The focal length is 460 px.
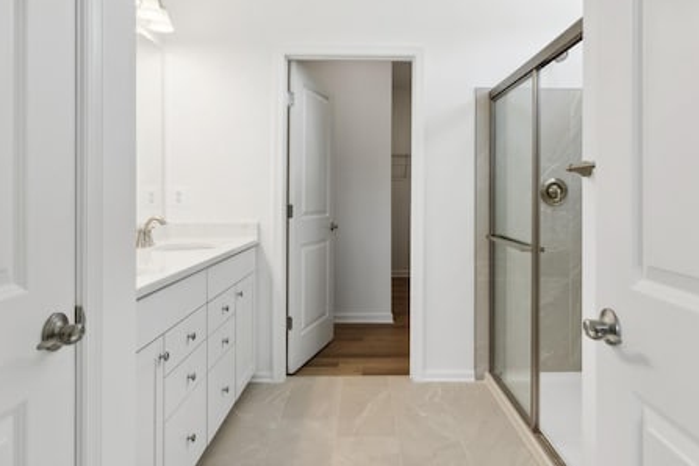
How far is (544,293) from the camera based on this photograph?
2087mm

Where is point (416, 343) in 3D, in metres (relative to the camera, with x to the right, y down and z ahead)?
(0.40, 0.65, 2.71)

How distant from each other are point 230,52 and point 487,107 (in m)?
1.54

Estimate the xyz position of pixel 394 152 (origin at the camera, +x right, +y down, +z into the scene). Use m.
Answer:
(0.63, -1.10, 6.21)

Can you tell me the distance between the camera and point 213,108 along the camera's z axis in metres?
2.71

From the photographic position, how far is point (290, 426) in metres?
2.20

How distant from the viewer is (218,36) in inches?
106

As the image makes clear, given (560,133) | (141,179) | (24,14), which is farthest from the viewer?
(141,179)

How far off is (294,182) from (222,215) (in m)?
0.47

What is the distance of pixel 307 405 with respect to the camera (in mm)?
2422

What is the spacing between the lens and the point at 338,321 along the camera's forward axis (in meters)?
4.17

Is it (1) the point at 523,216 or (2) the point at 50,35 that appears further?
(1) the point at 523,216

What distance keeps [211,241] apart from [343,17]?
1.50 m

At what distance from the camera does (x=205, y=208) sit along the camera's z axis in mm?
2736

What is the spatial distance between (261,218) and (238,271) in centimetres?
48

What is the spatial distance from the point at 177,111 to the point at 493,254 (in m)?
2.03

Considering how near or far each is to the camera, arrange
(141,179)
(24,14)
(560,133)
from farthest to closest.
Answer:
(141,179), (560,133), (24,14)

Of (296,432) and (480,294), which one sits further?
(480,294)

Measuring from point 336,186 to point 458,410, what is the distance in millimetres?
2382

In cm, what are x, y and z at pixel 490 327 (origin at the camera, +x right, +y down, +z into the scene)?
(84, 56, 271)

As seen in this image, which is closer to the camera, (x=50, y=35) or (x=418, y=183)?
(x=50, y=35)

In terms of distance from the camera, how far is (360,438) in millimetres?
2072

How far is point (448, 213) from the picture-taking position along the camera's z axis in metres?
2.70
